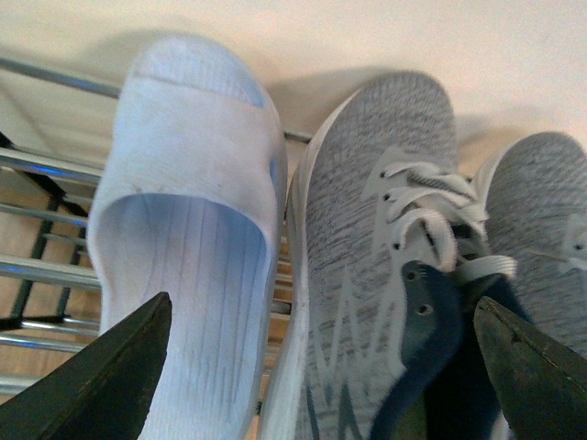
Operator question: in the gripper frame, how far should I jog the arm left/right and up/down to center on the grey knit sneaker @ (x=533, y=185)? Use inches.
5.9 inches to the right; 1.1 inches down
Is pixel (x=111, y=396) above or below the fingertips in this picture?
below
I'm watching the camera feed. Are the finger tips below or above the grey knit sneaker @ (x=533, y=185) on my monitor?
below
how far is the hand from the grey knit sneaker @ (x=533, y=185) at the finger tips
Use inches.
approximately 8.3 inches
